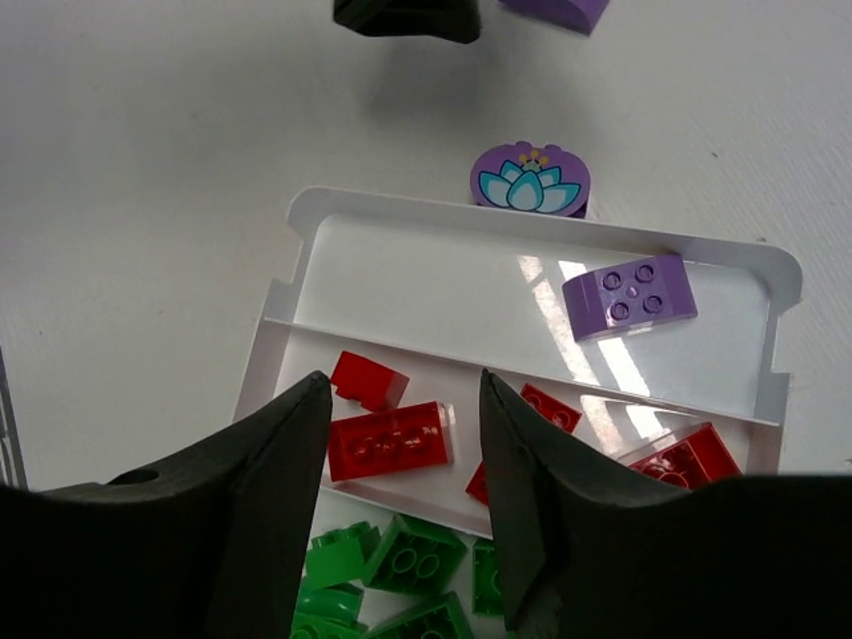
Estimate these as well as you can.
Looking through the back of a transparency of this image, is the purple lego at (640,293) on the right or left of the red lego at (397,439)?
Left.

Suppose a robot labels objects in order along a horizontal pass, and the purple lego at (640,293) gets an earlier label than the red lego at (397,439). Did it start at the right or left?
Right.

Cutting away the image from the bottom up, is the purple lego at (640,293) gone before the red lego at (397,439)?
No.

